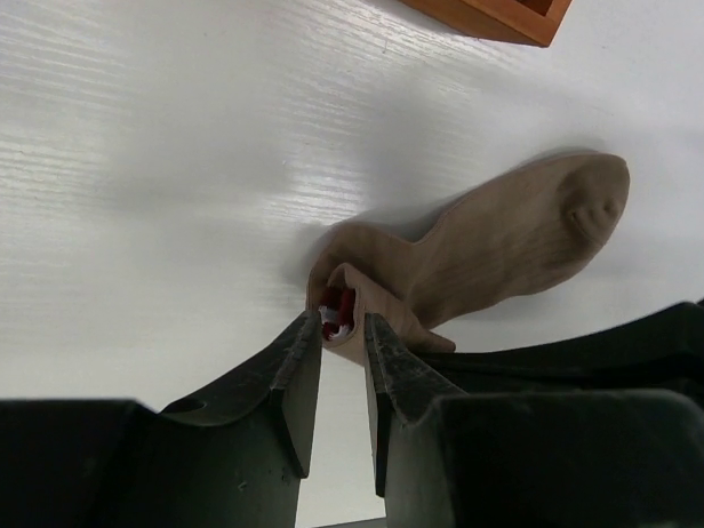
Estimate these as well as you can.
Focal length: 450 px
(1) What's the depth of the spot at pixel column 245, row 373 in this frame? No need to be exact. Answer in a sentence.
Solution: I'd estimate 92 mm.
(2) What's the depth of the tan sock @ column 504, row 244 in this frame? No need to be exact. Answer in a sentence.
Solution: I'd estimate 239 mm.
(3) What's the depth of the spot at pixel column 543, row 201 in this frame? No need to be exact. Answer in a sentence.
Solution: I'd estimate 232 mm.
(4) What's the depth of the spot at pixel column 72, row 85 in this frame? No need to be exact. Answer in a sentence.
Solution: I'd estimate 149 mm.
